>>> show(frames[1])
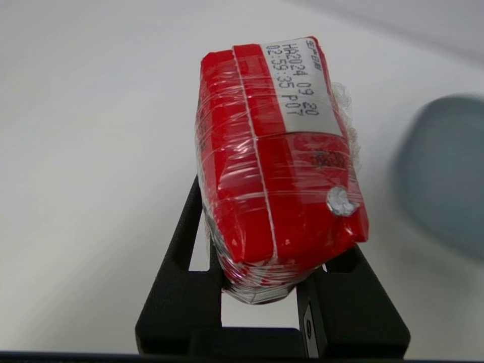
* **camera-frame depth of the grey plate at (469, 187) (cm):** 25.3
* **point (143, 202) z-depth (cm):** 25.1
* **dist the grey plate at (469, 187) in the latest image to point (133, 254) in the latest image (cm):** 25.3
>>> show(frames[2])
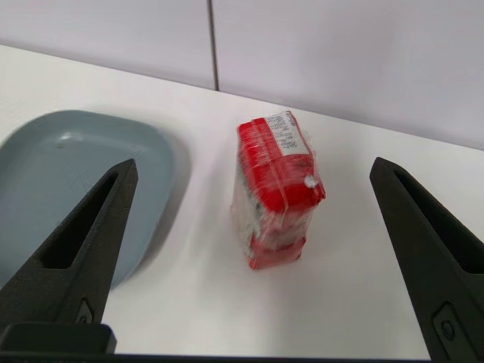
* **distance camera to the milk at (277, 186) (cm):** 14.2
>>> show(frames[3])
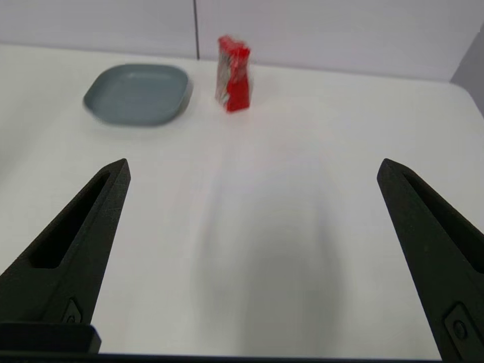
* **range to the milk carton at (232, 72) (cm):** 39.7
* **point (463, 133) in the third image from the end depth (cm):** 28.2
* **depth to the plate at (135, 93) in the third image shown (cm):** 47.2
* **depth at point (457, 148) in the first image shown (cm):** 27.4
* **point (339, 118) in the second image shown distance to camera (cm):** 29.8
